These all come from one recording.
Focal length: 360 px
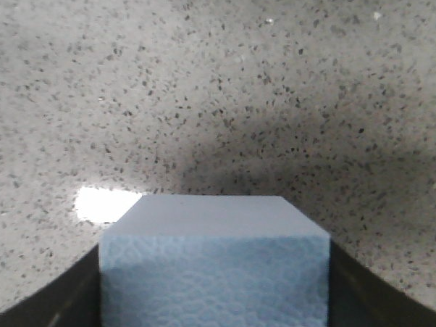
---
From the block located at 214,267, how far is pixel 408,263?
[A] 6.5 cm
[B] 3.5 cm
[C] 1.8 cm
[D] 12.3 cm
D
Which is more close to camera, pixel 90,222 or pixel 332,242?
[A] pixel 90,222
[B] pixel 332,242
B
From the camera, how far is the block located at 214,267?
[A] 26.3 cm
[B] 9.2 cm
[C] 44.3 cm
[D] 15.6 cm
B
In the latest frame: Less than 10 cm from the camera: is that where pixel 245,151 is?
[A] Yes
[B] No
B
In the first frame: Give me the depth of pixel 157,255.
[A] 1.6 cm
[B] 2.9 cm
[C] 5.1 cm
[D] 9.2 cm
D
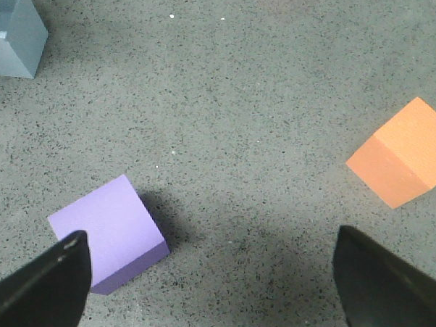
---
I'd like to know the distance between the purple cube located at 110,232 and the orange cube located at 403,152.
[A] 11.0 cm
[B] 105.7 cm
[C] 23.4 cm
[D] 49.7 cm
C
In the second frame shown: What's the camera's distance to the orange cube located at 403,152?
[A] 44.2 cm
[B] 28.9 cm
B
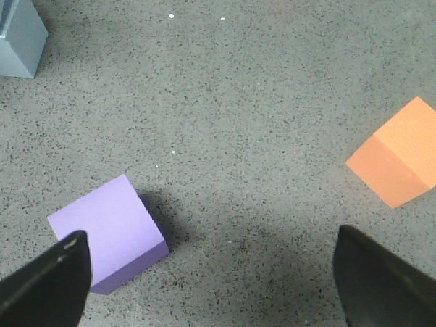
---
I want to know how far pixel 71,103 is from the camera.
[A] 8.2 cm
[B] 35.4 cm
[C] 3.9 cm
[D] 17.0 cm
B
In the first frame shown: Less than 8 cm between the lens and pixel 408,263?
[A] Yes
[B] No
B
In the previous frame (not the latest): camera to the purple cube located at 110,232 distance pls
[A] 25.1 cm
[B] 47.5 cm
A
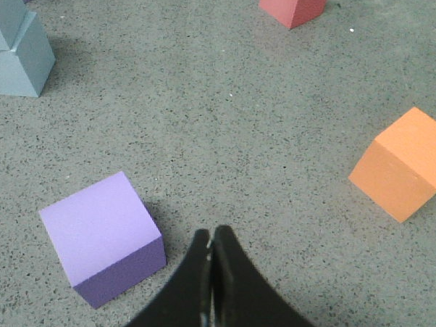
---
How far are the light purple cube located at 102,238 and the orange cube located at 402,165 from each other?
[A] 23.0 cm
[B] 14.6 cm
A
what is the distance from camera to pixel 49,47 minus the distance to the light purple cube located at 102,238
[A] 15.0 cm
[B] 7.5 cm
A
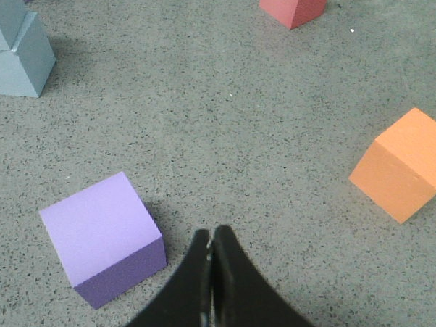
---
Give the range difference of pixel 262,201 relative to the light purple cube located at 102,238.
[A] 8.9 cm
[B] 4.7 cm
A
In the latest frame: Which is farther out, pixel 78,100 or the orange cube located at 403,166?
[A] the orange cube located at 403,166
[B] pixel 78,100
B
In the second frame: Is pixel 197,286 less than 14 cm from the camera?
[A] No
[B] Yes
A
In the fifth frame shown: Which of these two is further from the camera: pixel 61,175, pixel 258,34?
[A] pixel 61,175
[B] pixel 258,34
B
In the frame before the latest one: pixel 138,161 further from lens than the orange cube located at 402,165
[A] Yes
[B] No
A
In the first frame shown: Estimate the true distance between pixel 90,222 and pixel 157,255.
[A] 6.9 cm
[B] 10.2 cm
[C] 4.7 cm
B
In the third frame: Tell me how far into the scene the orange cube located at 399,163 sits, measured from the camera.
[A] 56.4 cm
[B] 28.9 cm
B
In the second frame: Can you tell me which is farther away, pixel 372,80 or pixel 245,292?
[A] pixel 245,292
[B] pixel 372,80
B
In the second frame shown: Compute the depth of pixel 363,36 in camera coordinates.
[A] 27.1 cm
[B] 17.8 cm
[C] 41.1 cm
C
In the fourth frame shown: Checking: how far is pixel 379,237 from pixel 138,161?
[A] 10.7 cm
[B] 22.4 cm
B
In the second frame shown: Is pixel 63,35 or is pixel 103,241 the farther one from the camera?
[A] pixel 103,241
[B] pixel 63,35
B
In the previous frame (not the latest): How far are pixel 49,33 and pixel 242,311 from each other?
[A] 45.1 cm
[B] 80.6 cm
A
